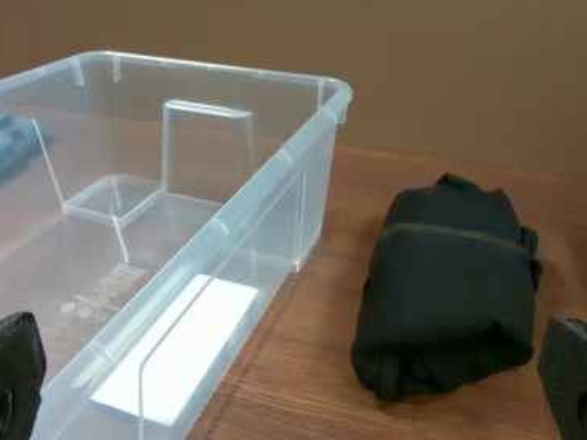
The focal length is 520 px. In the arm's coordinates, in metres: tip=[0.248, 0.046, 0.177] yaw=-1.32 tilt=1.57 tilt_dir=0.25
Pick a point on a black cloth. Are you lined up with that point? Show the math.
Black cloth: at (449, 290)
Spot straight below the gripper: below the picture
Offset right in the picture: about 0.091 m
Offset up in the picture: about 0.183 m
Picture right, in the arm's axes = (cos(yaw), sin(yaw)) = (cos(-1.32), sin(-1.32)) = (0.248, -0.969)
Picture up, in the arm's axes = (-sin(yaw), cos(yaw)) = (0.969, 0.248)
Move = offset right * picture right + offset up * picture up = 0.091 * (0.248, -0.969) + 0.183 * (0.969, 0.248) = (0.200, -0.043) m
New position = tip + move = (0.248, 0.046) + (0.200, -0.043) = (0.448, 0.003) m
Distance to move = sqrt(0.200^2 + (-0.043)^2) = 0.205 m
Lined up (within 0.02 m)? 0.205 >= 0.02, so no
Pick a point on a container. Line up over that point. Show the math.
Container: at (126, 225)
Spot straight below the gripper: below the picture
Offset right in the picture: about -0.158 m
Offset up in the picture: about 0.326 m
Picture right, in the arm's axes = (cos(yaw), sin(yaw)) = (cos(-1.32), sin(-1.32)) = (0.248, -0.969)
Picture up, in the arm's axes = (-sin(yaw), cos(yaw)) = (0.969, 0.248)
Move = offset right * picture right + offset up * picture up = -0.158 * (0.248, -0.969) + 0.326 * (0.969, 0.248) = (0.277, 0.234) m
New position = tip + move = (0.248, 0.046) + (0.277, 0.234) = (0.525, 0.280) m
Distance to move = sqrt(0.277^2 + 0.234^2) = 0.363 m
Lined up already (within 0.02 m)? 0.363 >= 0.02, so no
